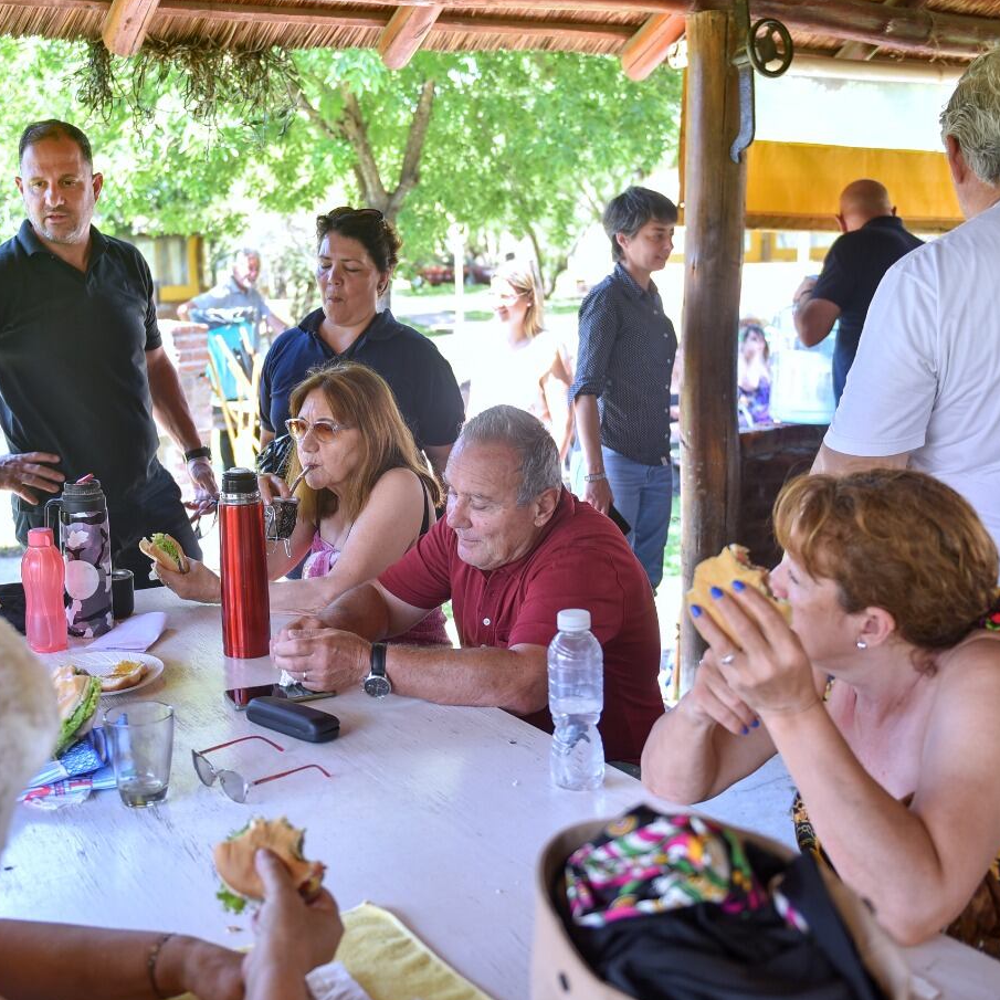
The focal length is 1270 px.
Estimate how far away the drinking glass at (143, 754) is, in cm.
202.3
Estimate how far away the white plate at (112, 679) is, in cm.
275.4
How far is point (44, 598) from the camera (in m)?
2.846
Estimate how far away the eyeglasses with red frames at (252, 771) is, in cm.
207.0
